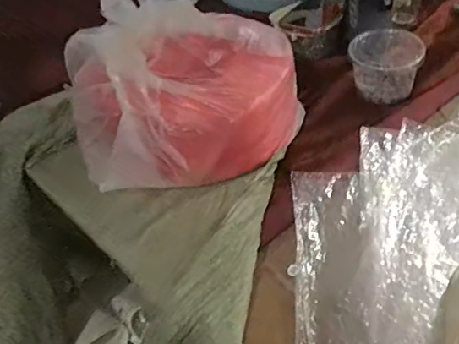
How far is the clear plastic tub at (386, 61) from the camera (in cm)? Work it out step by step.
Edges: (347, 53), (426, 53)
Real size: about 12.4 cm
Size in the image = 426 - 347 = 79 px
Focal length: about 470 px
Distance = focal length * real size / size in the image = 470 * 12.4 / 79 = 73.8 cm
